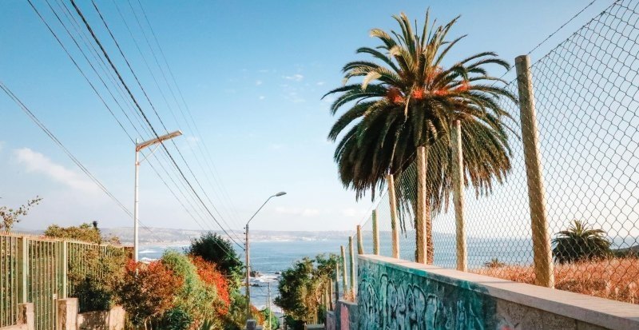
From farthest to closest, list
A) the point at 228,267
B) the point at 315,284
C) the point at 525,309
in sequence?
the point at 315,284
the point at 228,267
the point at 525,309

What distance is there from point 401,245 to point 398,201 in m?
0.91

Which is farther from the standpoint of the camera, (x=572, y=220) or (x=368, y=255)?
(x=368, y=255)

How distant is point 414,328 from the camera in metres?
5.25

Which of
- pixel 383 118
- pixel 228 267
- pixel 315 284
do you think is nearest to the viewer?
pixel 383 118

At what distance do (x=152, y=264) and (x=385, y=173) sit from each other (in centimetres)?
839

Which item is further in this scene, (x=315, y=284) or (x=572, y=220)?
(x=315, y=284)

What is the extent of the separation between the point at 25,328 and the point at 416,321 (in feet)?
28.1

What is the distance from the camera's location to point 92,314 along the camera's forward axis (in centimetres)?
1351

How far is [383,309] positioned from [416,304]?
202 centimetres

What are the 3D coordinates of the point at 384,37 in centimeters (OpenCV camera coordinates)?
(197, -385, 1437)

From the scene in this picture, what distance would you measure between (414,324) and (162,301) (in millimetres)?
11815

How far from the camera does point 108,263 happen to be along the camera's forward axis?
15.0 metres

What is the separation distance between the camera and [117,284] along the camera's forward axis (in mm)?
14750

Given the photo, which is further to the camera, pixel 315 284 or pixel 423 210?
pixel 315 284

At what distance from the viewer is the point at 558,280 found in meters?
3.75

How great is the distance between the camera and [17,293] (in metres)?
10.2

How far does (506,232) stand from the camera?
380 cm

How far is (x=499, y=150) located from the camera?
1044 centimetres

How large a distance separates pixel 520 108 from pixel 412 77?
441 inches

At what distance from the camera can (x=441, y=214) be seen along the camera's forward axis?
577 centimetres

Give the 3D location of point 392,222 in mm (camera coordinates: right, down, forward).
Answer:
(1255, 988, 8133)

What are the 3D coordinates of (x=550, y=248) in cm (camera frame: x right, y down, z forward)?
(155, 56, 317)
